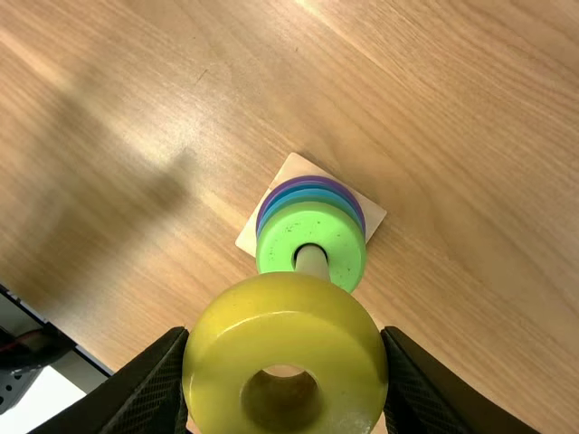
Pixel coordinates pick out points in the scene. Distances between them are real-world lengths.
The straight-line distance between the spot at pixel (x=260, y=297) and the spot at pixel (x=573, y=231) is 30.1 cm.
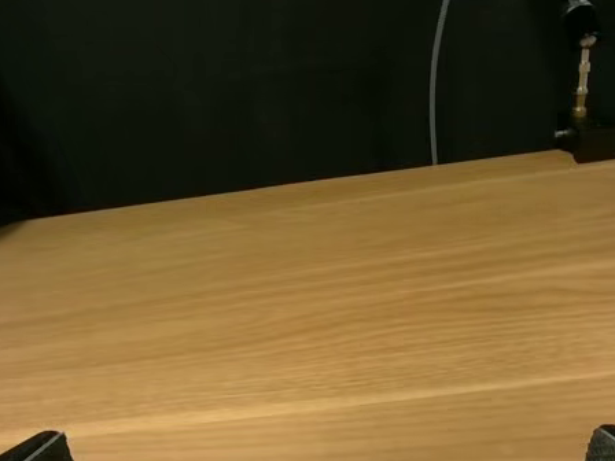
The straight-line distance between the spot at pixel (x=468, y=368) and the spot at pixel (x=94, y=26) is 55.6 cm.
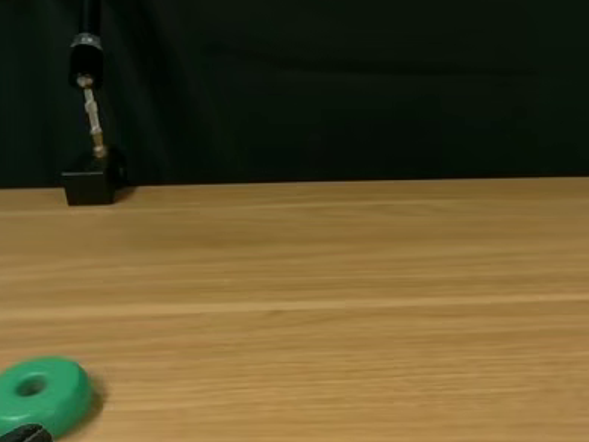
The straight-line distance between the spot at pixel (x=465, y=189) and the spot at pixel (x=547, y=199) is 8.1 cm.
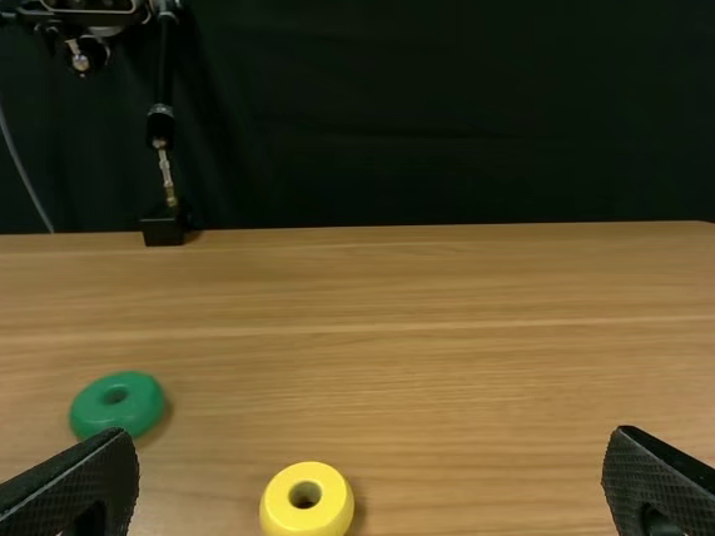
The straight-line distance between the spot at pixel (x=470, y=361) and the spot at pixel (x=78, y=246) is 48.9 cm.
